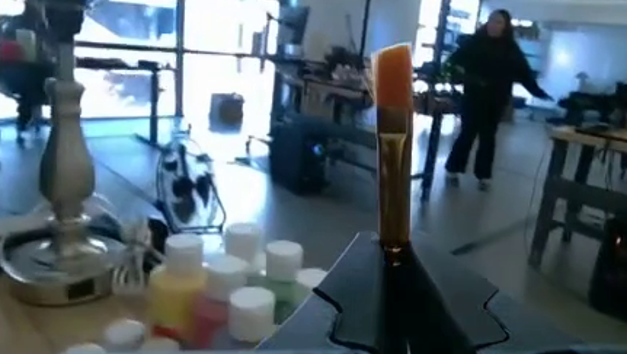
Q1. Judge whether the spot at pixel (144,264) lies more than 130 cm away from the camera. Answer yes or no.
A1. No.

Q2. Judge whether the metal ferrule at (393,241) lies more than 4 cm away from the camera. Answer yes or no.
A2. Yes.

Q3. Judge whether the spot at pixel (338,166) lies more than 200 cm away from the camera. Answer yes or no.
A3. Yes.

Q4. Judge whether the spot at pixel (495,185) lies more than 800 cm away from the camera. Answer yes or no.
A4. No.

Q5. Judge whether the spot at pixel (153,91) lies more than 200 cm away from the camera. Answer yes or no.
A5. Yes.

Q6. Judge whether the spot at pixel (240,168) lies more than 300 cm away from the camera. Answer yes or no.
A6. Yes.

